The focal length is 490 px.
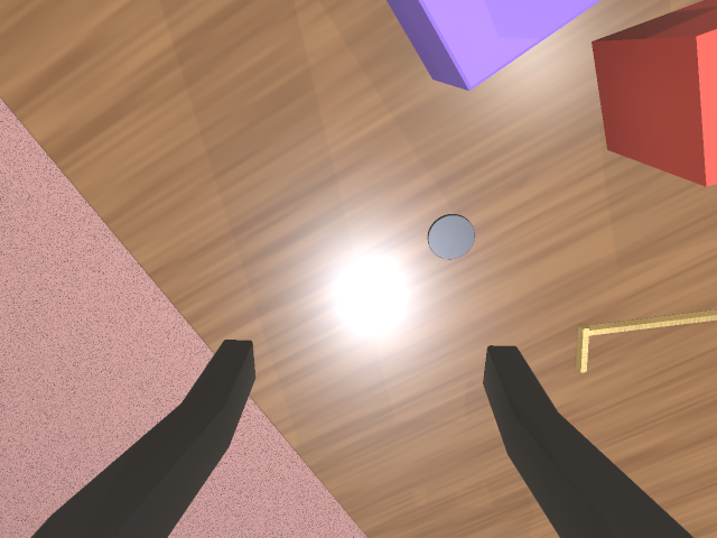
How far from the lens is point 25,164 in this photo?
0.979 m

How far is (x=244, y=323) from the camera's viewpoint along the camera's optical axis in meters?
0.227

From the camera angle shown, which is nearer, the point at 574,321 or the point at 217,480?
the point at 574,321

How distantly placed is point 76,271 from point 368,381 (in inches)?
40.90

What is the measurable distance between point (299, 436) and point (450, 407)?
0.079 meters

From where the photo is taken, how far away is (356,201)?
0.671 feet

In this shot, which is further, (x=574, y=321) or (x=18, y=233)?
(x=18, y=233)

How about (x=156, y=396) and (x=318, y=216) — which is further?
(x=156, y=396)

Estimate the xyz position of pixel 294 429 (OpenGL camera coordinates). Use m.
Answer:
(-0.033, -0.083, -0.252)

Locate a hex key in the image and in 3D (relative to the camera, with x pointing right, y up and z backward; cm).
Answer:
(633, 326), at (12.6, -2.6, -22.5)

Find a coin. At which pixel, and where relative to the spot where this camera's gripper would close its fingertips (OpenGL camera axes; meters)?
(450, 237), offset (0.036, 0.042, -0.060)

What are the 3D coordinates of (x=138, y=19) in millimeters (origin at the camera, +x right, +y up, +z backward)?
(-79, 89, -176)

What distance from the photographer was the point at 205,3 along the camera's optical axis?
175 millimetres

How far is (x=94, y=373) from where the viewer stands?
1.181 metres

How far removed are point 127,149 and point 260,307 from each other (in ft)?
0.279

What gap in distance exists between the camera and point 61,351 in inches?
45.43

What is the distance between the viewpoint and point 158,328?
1.134 meters

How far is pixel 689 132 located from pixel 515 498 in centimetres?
21.3

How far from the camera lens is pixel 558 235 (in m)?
0.212
